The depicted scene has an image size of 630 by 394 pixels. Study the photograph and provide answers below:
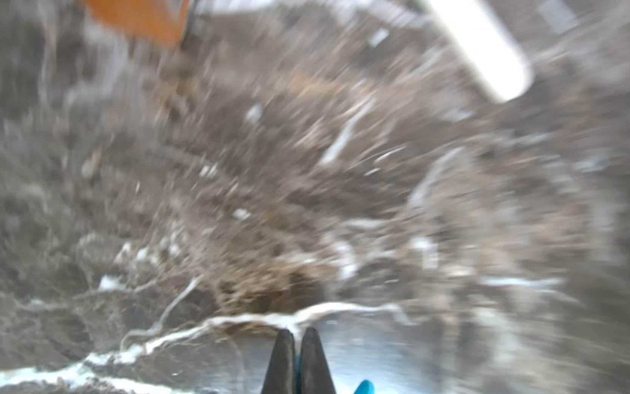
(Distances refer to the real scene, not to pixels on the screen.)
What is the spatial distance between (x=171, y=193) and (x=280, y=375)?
95mm

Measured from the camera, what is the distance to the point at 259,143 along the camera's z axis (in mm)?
133

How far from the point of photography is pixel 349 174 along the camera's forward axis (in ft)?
0.46

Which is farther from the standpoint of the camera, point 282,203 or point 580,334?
point 580,334

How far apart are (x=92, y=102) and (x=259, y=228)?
103 mm

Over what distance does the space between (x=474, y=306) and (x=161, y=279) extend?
165mm

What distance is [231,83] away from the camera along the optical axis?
13.3 centimetres

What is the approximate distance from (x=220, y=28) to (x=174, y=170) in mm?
76

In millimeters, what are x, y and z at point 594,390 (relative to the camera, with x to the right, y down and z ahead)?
(156, 102, 154)

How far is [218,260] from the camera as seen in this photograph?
0.407ft

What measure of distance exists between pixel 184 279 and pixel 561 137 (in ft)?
0.75

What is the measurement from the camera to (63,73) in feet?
0.39

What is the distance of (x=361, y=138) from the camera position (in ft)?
0.47

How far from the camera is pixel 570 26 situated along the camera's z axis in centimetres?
17.4

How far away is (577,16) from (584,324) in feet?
0.58

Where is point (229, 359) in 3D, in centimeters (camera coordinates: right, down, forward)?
(-4.2, 7.4, 12.1)

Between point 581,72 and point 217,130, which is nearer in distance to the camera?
point 217,130

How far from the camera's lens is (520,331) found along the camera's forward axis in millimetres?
149

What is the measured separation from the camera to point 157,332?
116mm

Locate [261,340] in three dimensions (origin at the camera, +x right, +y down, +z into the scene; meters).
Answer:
(-0.027, 0.067, 0.124)
